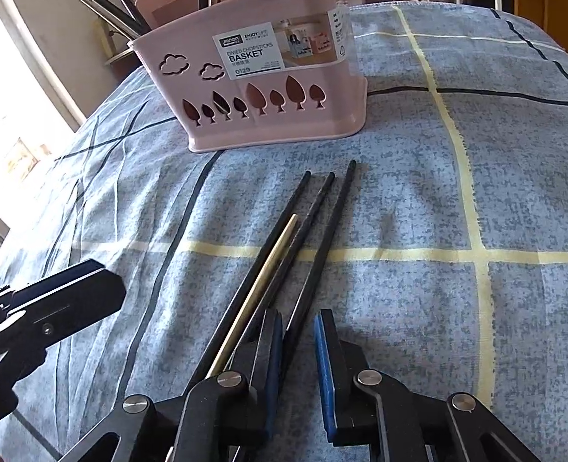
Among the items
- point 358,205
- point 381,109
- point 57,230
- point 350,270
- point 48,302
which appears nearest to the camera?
point 48,302

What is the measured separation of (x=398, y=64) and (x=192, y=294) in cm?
25.9

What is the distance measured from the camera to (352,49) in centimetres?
18.2

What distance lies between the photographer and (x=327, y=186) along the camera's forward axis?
17.1 cm

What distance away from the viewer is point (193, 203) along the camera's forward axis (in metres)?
0.200

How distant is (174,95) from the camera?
0.669 feet

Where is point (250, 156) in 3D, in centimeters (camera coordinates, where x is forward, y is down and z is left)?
(21.0, -5.2, 2.3)

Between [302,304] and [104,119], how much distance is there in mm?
454

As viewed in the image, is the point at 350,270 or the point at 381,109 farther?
the point at 381,109

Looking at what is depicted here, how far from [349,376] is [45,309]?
0.368 ft

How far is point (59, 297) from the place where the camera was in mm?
95

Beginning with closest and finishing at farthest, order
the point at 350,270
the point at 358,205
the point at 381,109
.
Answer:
the point at 350,270
the point at 358,205
the point at 381,109

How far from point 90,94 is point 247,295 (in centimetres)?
153.1

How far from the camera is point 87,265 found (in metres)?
0.121

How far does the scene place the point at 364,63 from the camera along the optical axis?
25.6 cm

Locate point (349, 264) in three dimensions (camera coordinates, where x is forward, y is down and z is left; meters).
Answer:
(0.139, 0.015, -0.030)

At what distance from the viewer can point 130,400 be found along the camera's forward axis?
0.214 feet

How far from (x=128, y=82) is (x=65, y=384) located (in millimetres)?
571

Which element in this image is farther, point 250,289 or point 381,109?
point 381,109

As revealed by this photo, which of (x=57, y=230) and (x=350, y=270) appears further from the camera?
(x=57, y=230)

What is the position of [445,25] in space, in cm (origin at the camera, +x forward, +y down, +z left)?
(29.6, -27.6, -21.0)

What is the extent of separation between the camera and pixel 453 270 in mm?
119

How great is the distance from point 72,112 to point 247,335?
1547mm
